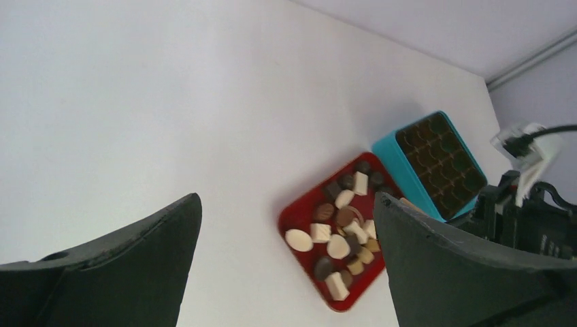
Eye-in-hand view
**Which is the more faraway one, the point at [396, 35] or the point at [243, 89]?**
point at [396, 35]

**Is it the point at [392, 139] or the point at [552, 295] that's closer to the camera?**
point at [552, 295]

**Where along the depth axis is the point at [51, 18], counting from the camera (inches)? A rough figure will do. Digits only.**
15

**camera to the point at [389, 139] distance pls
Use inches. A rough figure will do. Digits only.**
20

